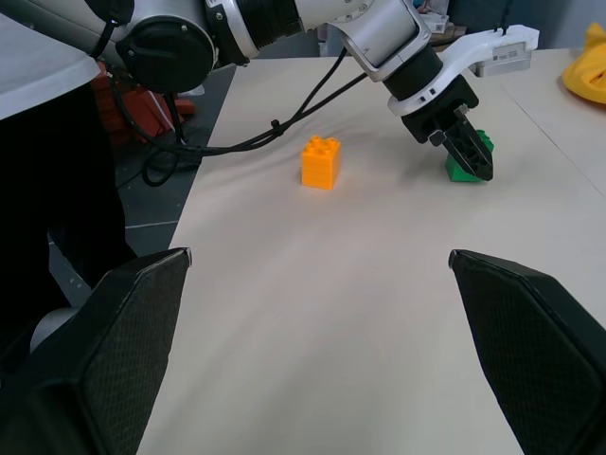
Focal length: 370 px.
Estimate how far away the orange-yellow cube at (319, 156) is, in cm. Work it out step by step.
True size ~ 4.6 cm
Edges: (318, 187), (321, 137)
Size in the image = sqrt((321 - 318)**2 + (187 - 137)**2) = 50 px
Distance from the camera = focal length * true size / size in the image = 370 * 4.6 / 50 = 34.0 cm
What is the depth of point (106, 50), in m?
0.265
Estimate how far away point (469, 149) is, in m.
0.325
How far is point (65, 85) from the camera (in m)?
0.457
